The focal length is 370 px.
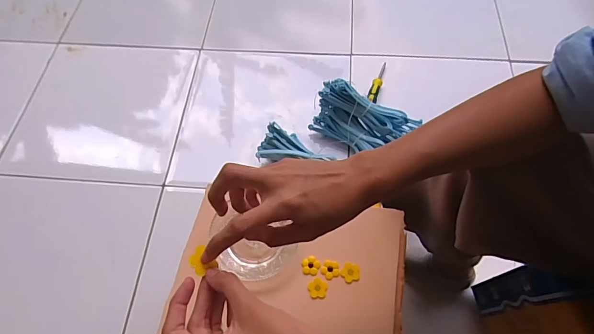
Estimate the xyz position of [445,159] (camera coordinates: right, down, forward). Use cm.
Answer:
(12.8, -0.6, 31.7)

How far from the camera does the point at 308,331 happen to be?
0.815ft

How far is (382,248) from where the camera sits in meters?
0.470

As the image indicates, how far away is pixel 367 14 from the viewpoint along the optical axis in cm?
114.6

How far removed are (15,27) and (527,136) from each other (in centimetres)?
121.6

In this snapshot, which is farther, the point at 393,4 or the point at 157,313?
the point at 393,4

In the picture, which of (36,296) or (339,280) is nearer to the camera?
(339,280)

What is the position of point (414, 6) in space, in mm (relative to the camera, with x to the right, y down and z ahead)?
(374, -509, 1173)

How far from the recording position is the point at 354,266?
46.7 cm

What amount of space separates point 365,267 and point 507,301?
0.243 metres

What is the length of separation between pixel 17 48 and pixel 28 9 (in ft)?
0.417

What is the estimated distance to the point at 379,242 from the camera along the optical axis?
1.547ft

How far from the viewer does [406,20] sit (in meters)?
1.193

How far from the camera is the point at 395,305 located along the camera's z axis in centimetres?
44.7

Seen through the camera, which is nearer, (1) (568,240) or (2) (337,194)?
(2) (337,194)

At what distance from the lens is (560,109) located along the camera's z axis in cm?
30.8

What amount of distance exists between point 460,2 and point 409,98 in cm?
51.0

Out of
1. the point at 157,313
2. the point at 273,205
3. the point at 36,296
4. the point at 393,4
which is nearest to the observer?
the point at 273,205

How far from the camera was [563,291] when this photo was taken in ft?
1.464

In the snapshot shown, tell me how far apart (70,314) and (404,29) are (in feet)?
3.903

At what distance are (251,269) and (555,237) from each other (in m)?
0.330

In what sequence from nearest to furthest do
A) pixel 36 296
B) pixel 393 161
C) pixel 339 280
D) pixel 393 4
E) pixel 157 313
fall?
pixel 393 161 < pixel 339 280 < pixel 157 313 < pixel 36 296 < pixel 393 4

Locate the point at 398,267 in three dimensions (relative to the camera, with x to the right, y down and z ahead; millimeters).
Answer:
(128, 127, 463)
